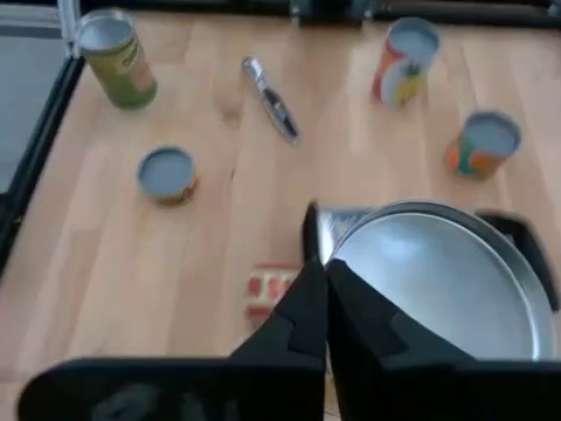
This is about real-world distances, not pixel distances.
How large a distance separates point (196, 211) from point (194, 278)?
7.9 cm

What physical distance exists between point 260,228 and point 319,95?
0.682 feet

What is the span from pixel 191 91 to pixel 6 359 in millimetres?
367

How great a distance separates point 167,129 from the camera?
1.594ft

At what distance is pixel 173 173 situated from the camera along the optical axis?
0.424 m

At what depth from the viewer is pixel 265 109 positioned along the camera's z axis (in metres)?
0.499

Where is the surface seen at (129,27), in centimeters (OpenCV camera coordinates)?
(-17.1, -20.7, 42.8)

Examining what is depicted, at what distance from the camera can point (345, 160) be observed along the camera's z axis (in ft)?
1.530

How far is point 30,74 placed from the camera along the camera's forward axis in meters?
1.508

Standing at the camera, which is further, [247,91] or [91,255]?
[247,91]

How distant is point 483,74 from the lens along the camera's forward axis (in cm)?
52.8

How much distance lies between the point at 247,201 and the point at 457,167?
25.3cm

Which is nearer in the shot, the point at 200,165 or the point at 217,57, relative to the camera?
the point at 200,165

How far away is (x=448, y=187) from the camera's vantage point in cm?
45.1

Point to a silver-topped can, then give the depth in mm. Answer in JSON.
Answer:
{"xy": [490, 136], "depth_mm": 416}

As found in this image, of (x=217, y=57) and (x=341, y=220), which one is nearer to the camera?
(x=341, y=220)

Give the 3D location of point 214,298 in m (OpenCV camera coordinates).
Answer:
(-0.068, 0.091, 0.394)

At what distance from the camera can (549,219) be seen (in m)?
0.434
